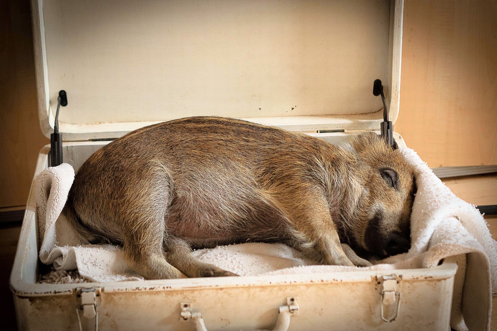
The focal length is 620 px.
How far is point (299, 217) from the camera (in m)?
0.989
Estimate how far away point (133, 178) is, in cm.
99.8
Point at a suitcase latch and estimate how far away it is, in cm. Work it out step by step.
Location: (389, 296)
Edges: (389, 275), (390, 321)
Apparent span = √((390 − 389)² + (321 − 275)²) = 46 px
True span ≈ 6.0 cm
Distance from the camera = focal length × true span ÷ apparent span = 620 × 6.0 ÷ 46 = 80.9 cm
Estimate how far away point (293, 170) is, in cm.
103.5
